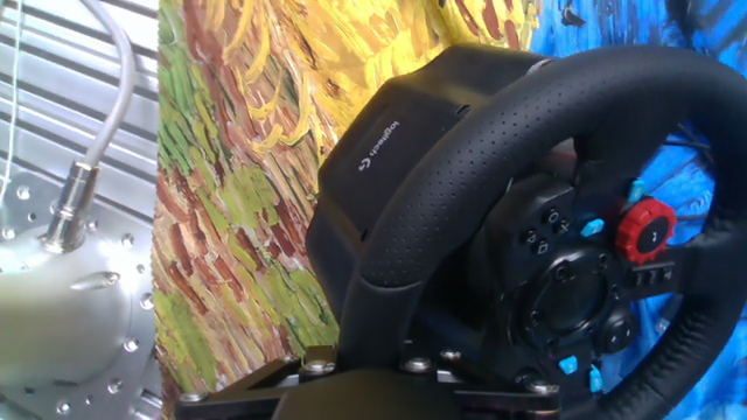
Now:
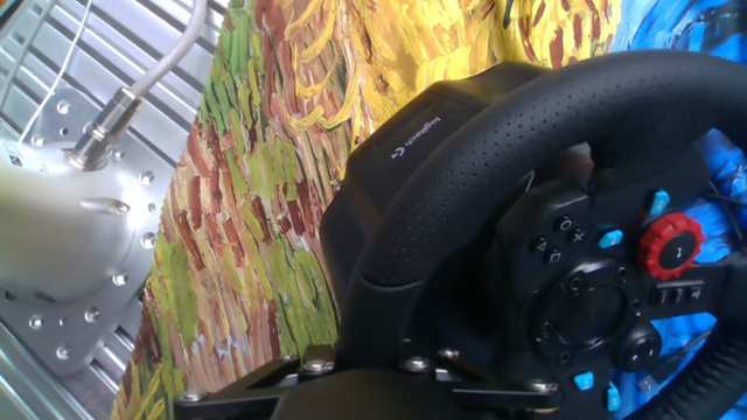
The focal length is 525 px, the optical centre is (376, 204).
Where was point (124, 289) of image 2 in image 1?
[138, 353]
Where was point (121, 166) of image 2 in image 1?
[99, 235]
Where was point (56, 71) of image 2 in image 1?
[5, 157]
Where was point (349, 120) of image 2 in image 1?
[310, 132]
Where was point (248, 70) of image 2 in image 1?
[196, 104]
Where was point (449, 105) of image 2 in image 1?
[407, 107]
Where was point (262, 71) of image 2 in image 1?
[210, 102]
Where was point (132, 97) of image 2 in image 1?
[88, 168]
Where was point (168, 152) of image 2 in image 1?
[140, 209]
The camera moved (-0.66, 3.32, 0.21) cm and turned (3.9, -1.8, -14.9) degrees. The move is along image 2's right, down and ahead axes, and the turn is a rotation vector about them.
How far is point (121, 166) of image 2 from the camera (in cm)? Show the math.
In image 1: (99, 235)
Lens distortion: small
Without the rotation = (99, 235) rotated by (-3.9, 1.8, 14.9) degrees = (116, 201)
Shift in y = 201 - 166 = 35 px
Pixels from centre = 201 - 204 = -3 px
Depth = (focal length * move down - pixels from centre * move ahead) / shift = (525 * 3.32 - (-3) * 0.21) / 35 = (1743 - (-0.63)) / 35 = 1743.63 / 35 = 49.8 cm
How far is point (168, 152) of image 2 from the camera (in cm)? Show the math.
In image 1: (140, 209)
Lens distortion: small
Without the rotation = (140, 209) rotated by (-3.9, 1.8, 14.9) degrees = (162, 186)
Shift in y = 186 - 152 = 34 px
Pixels from centre = 186 - 204 = -18 px
Depth = (focal length * move down - pixels from centre * move ahead) / shift = (525 * 3.32 - (-18) * 0.21) / 34 = (1743 - (-3.78)) / 34 = 1746.78 / 34 = 51.4 cm
